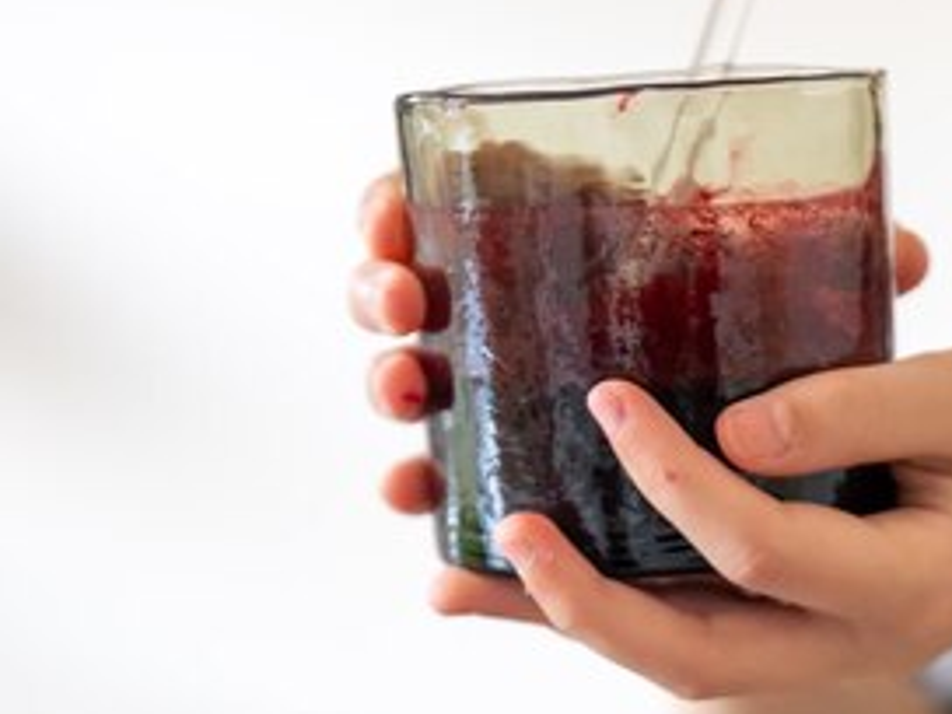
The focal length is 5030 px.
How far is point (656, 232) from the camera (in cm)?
85.7
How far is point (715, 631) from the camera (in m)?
0.92
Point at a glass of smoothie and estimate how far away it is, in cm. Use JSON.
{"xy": [638, 281], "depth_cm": 85.9}
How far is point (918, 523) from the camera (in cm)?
92.4
